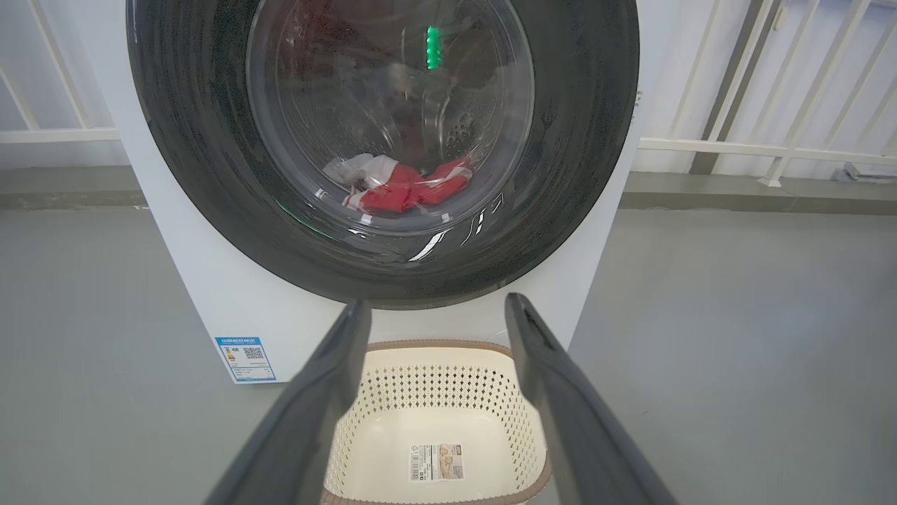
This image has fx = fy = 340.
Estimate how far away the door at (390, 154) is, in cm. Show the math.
Physical size ≈ 47.1 cm
Edges: (162, 154), (617, 154)
Apparent size = 617 − 162 = 455 px
Distance = focal length × physical size ÷ apparent size = 340 × 47.1 ÷ 455 = 35.2 cm
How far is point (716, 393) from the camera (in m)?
0.607
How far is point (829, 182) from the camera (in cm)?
138.1
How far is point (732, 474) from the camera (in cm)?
48.5
